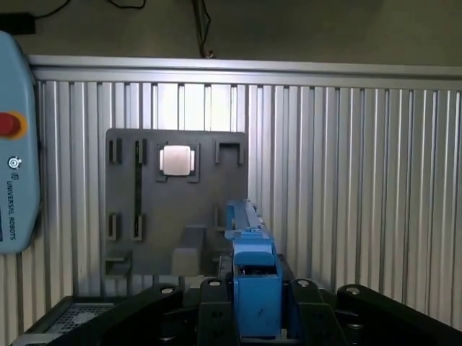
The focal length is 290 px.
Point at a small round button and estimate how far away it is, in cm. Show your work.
Location: (10, 124)
Endpoints: (10, 114), (10, 136)
Size in the image = 136 - 114 = 22 px
Real size: about 2.9 cm
Depth = focal length * real size / size in the image = 290 * 2.9 / 22 = 38.2 cm
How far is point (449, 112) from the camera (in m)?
0.449
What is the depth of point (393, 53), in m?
1.258
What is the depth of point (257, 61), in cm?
42.3
